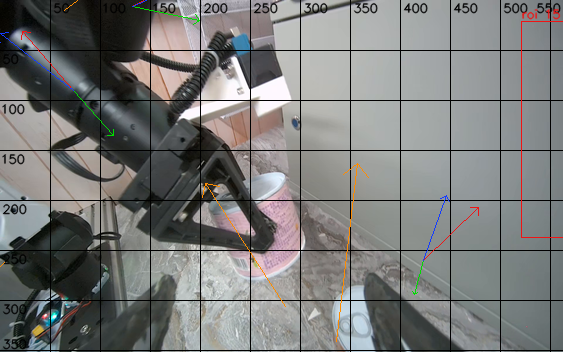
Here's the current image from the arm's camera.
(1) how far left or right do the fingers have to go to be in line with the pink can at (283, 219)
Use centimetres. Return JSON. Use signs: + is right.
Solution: {"right_cm": 1.4}
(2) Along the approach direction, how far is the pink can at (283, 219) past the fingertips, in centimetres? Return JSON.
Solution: {"value_cm": 6.5}
